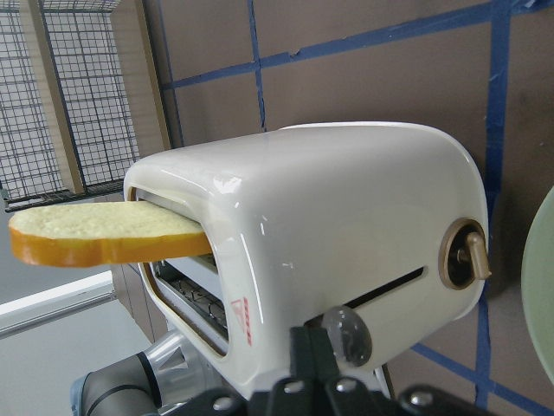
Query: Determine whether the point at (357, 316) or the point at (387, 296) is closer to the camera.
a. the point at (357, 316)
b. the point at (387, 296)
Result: a. the point at (357, 316)
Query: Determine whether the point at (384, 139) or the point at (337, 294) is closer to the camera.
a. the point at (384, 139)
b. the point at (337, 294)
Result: b. the point at (337, 294)
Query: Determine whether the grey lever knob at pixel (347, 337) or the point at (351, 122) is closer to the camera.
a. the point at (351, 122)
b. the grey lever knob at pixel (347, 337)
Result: b. the grey lever knob at pixel (347, 337)
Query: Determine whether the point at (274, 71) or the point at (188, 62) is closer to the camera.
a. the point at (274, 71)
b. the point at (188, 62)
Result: a. the point at (274, 71)
